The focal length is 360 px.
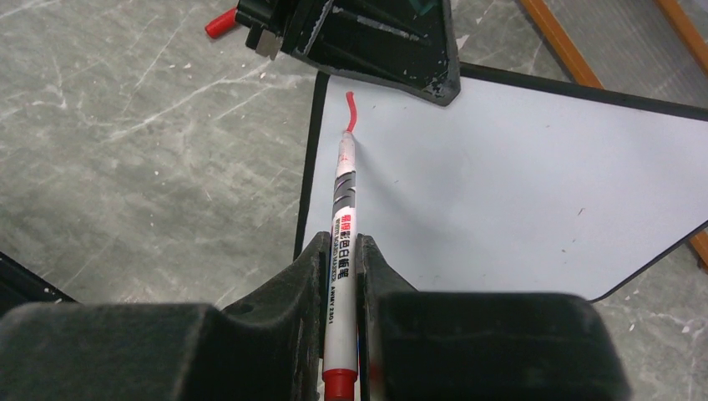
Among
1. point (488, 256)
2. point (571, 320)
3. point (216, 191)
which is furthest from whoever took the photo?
point (216, 191)

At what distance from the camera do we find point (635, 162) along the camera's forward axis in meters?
0.217

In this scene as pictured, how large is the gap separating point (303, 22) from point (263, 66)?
240 mm

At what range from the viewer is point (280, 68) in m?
0.348

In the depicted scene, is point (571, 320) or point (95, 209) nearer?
point (571, 320)

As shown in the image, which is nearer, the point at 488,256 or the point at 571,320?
the point at 571,320

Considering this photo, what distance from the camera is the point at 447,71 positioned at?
0.161 m

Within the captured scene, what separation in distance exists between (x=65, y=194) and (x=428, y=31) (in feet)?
1.040

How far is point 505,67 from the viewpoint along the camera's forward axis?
15.87 inches

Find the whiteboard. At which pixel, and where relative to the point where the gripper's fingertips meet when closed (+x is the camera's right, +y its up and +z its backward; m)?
(518, 184), offset (0.104, 0.028, -0.077)

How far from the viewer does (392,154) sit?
0.205 m

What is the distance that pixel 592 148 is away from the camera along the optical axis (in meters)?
0.207

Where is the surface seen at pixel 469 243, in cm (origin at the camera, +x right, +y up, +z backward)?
(8.1, -3.3, -27.1)

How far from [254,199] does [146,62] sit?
0.156 meters

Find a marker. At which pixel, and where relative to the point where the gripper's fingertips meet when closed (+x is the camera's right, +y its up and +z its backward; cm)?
[344,196], offset (-0.1, 2.0, -0.7)

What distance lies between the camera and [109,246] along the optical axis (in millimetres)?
299

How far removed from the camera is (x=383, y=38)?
14.4 cm

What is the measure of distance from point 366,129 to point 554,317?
16.5cm

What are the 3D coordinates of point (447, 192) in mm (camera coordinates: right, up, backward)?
(55, 4, -229)
